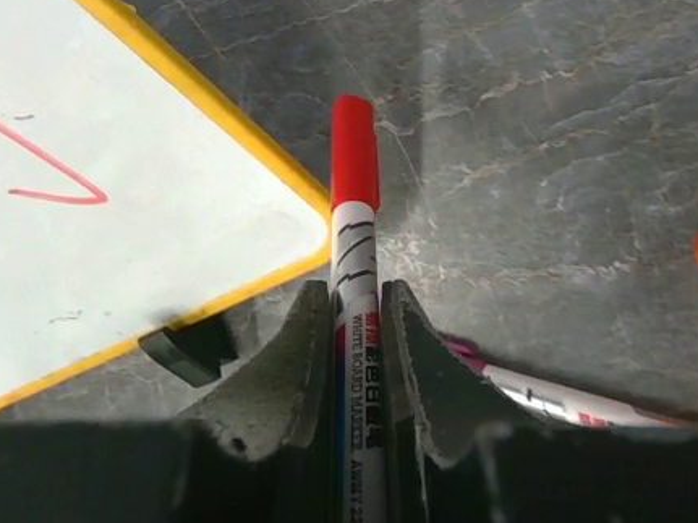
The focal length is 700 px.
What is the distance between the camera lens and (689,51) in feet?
0.620

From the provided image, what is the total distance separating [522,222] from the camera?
218 mm

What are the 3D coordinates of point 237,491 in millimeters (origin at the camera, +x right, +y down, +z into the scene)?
(-8, 17, 53)

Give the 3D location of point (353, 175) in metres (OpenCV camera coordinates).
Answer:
(0.001, -0.018, 0.148)

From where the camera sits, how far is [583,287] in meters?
0.213

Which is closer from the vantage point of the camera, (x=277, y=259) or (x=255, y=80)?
(x=277, y=259)

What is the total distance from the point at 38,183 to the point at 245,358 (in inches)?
3.97

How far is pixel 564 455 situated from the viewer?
38 mm

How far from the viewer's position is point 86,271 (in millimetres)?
230

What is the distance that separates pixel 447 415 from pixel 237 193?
0.133 m

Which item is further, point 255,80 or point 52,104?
point 255,80

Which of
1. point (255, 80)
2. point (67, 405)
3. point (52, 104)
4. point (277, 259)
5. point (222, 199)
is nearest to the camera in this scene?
point (52, 104)

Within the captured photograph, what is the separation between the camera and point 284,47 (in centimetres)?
24.4

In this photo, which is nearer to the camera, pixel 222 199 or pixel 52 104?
pixel 52 104

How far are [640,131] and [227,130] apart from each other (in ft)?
0.385

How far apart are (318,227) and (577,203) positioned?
0.079 meters

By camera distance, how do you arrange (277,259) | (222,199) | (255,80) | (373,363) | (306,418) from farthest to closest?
1. (255,80)
2. (277,259)
3. (222,199)
4. (373,363)
5. (306,418)

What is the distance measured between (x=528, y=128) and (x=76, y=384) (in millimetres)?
224

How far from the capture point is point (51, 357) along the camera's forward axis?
0.901 ft

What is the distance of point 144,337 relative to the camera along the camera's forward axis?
254 millimetres

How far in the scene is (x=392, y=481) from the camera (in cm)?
10.0

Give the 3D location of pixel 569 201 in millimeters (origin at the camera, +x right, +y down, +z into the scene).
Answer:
(67, -18, 210)

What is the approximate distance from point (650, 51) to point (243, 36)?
0.138 meters
